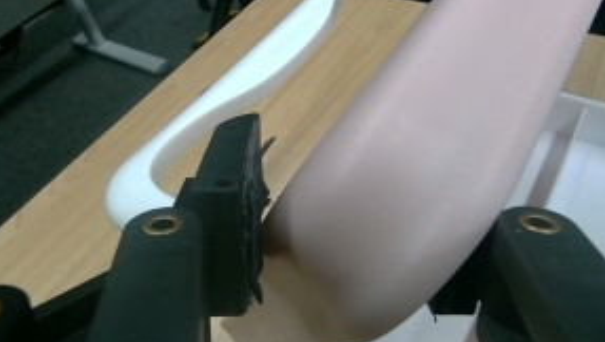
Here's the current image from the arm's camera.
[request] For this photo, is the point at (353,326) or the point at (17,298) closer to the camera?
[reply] When the point at (353,326) and the point at (17,298) are compared by distance to the camera, the closer is the point at (17,298).
